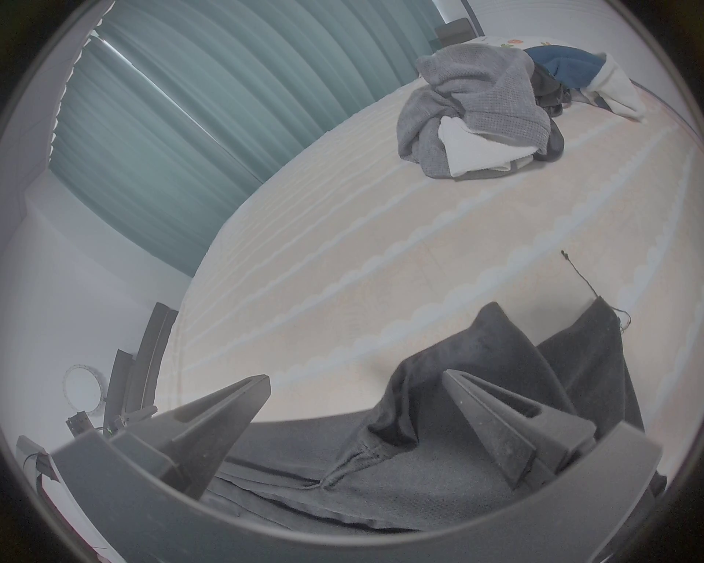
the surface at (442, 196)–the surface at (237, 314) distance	39.1 cm
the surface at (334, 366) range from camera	16.4 cm
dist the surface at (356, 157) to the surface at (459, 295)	39.7 cm
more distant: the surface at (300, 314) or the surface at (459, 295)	the surface at (300, 314)
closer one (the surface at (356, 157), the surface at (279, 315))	the surface at (279, 315)
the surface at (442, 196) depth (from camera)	19.0 cm
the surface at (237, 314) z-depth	33.7 cm
